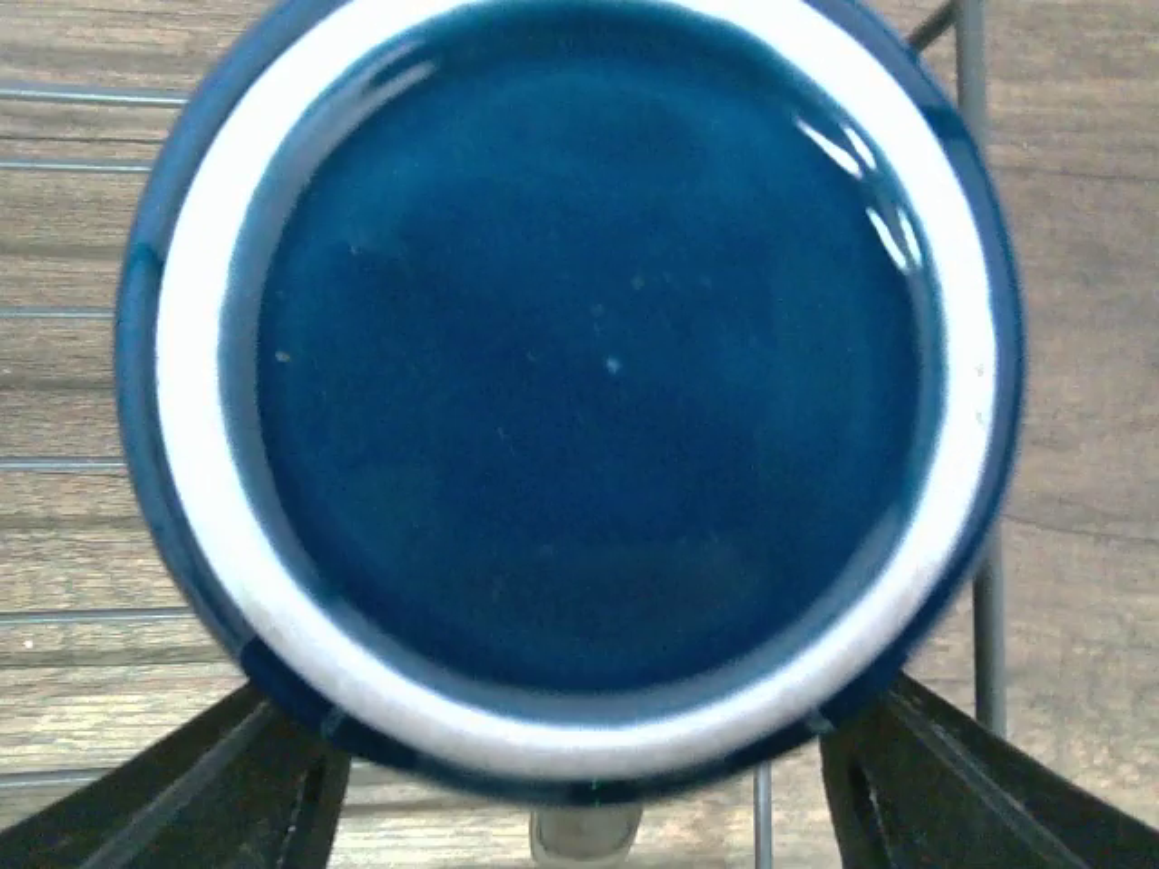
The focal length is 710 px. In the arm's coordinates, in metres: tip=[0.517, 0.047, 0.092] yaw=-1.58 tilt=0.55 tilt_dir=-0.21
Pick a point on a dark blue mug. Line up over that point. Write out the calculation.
Dark blue mug: at (580, 362)
Going straight down, the gripper lands at: (549, 612)
Error right in the image ~ -0.005 m, ignoring height (the point only appears right of the landing spot because of the viewpoint)
Error up in the image ~ 0.037 m
Image right, in the arm's axes = (cos(yaw), sin(yaw)) = (cos(-1.58), sin(-1.58)) = (-0.009, -1.000)
Image up, in the arm's axes = (-sin(yaw), cos(yaw)) = (1.000, -0.009)
Move = error right * image right + error up * image up = -0.005 * (-0.009, -1.000) + 0.037 * (1.000, -0.009) = (0.037, 0.005) m
Goal = tip + move = (0.517, 0.047) + (0.037, 0.005) = (0.554, 0.052) m
Distance to move = sqrt(0.037**2 + 0.005**2) = 0.037 m
Lined up to begin with (within 0.02 m)? 0.037 >= 0.02, so no
